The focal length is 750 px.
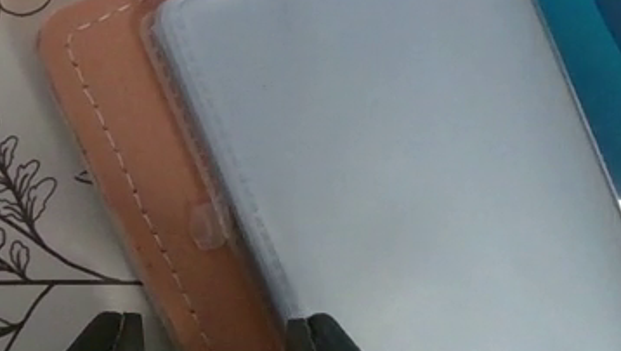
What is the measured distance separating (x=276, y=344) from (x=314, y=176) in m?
0.024

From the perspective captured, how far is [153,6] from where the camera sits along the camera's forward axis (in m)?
0.093

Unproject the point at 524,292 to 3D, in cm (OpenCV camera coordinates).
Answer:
(3.1, 1.7, 12.0)

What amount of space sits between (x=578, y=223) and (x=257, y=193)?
55 mm

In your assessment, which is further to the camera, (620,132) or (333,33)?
(620,132)

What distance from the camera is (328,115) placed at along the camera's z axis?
0.335 feet

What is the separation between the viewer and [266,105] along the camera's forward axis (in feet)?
0.322

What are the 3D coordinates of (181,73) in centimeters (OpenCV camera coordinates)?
(-1.7, -1.3, 9.4)

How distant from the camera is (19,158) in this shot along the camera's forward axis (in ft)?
0.301

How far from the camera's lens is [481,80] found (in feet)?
0.372

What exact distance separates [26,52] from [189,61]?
21 millimetres

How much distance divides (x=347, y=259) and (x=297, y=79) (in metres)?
0.026

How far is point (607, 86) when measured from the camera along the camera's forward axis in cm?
12.3

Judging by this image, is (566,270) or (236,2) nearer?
(236,2)

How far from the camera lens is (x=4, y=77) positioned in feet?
0.294

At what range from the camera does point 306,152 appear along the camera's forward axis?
0.101 meters

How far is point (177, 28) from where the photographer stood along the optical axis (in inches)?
3.63

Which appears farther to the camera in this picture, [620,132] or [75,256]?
[620,132]

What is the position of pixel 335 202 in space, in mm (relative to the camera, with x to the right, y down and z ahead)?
(3, 3, 104)

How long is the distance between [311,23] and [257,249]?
0.031m

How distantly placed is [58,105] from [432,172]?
53 mm
